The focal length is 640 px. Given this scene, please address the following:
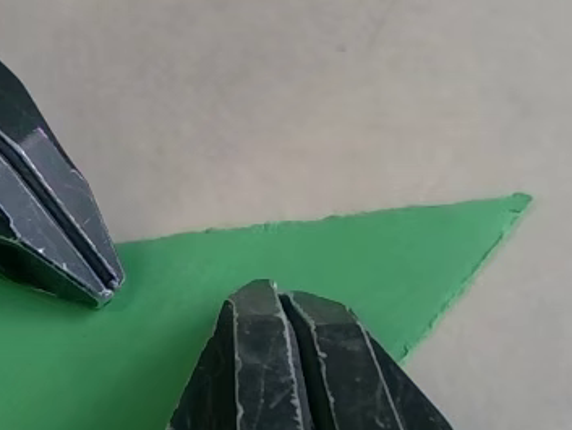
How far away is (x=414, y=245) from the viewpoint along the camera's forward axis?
4.59 inches

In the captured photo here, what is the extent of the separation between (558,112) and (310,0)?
0.222ft

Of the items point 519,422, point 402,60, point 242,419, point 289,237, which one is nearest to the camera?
point 242,419

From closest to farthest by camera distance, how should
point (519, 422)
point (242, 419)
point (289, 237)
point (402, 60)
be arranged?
1. point (242, 419)
2. point (519, 422)
3. point (289, 237)
4. point (402, 60)

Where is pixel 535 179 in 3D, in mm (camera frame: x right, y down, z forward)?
(47, -7, 124)

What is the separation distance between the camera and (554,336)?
0.345 ft

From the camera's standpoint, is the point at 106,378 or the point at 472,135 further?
the point at 472,135

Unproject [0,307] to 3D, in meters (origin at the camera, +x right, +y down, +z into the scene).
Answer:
(-0.053, 0.017, 0.113)

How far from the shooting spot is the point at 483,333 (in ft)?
0.348

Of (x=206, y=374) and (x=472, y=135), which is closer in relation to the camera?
(x=206, y=374)

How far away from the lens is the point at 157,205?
128 mm

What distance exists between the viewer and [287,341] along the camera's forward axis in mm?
75

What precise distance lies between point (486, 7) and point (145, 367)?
0.117 metres

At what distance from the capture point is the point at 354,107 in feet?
0.463

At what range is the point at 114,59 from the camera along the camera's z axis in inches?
6.18

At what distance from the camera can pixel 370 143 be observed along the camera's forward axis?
0.134m

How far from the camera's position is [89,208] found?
11.0 centimetres

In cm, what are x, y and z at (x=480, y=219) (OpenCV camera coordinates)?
(3.5, 0.1, 11.9)

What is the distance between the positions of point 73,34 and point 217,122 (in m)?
0.053

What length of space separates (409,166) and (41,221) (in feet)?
0.233

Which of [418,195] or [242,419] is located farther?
[418,195]

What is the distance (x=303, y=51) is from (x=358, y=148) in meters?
0.034

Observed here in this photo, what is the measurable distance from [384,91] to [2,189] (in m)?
0.084
